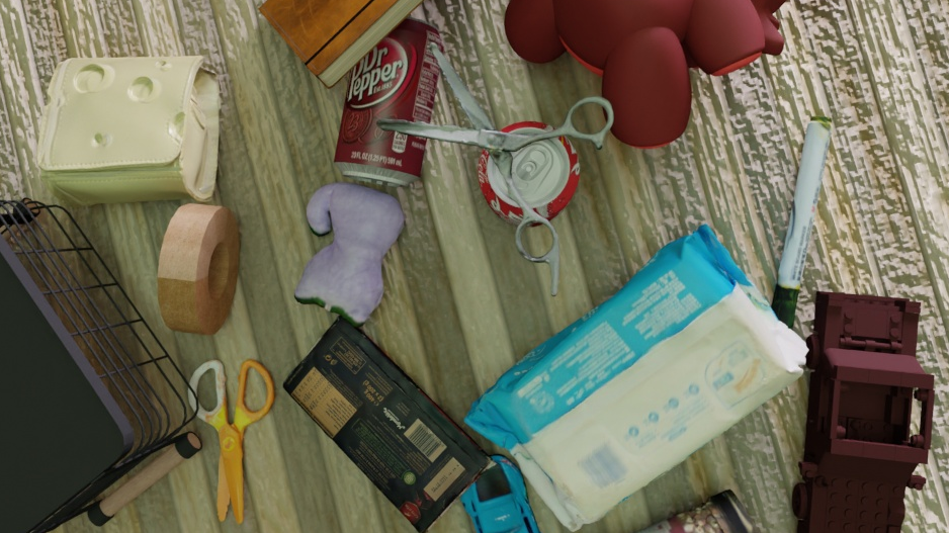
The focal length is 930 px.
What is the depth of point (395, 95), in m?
0.63
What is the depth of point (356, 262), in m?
0.67
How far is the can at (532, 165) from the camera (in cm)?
62.4
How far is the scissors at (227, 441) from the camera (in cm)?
70.7
